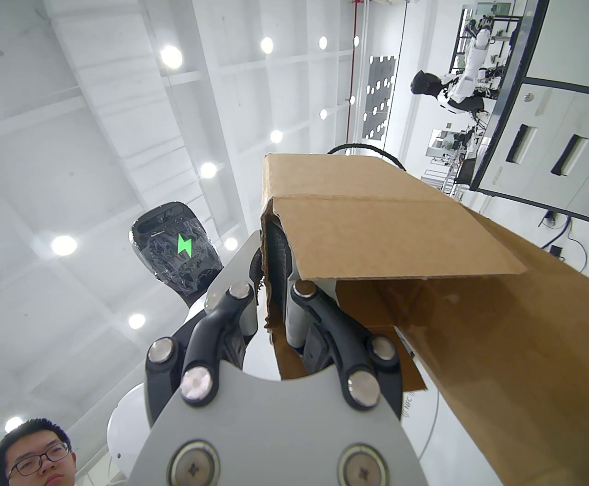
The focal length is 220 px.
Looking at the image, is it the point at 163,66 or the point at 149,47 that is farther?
the point at 163,66

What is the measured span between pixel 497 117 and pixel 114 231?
3.872m

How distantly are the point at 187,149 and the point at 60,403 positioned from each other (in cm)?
426.4

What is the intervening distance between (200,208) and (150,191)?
0.902m

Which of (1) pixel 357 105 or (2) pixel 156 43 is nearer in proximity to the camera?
(2) pixel 156 43

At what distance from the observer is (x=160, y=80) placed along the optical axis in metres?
2.877

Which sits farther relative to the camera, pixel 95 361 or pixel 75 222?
pixel 95 361

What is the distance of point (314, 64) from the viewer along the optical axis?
519.2 cm

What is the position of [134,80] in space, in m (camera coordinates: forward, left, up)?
(2.645, 1.858, 1.974)

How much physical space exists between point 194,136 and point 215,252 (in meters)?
3.847

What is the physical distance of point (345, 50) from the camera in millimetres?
5810

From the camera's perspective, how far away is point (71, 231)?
2.658m

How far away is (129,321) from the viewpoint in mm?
3510

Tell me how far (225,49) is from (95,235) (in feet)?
11.858

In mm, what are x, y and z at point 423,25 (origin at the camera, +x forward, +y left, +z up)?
(4981, -3521, 5334)

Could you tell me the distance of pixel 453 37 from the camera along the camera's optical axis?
477.0 cm

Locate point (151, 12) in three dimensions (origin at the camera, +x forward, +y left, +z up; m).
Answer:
(2.802, 1.817, 3.133)

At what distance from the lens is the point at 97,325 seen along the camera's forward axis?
10.436 feet

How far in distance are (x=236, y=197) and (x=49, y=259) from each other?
9.192ft

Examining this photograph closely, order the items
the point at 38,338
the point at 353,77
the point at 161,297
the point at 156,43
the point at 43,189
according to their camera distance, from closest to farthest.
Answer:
the point at 43,189, the point at 38,338, the point at 156,43, the point at 161,297, the point at 353,77

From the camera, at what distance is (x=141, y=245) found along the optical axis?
46.0 centimetres

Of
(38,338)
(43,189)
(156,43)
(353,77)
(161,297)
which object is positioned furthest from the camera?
(353,77)

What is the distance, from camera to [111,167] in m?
2.801
